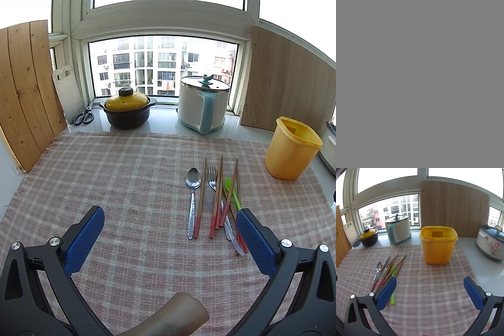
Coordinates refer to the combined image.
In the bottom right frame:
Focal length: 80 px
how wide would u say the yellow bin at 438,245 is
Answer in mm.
120 millimetres, roughly.
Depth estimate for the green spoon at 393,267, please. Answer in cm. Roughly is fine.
Looks like 33 centimetres.
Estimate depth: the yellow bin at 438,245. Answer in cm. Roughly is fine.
The yellow bin at 438,245 sits about 28 centimetres away.
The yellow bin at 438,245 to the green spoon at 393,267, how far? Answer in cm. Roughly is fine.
Roughly 22 centimetres in a straight line.
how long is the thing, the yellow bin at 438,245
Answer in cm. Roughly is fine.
Roughly 17 centimetres.
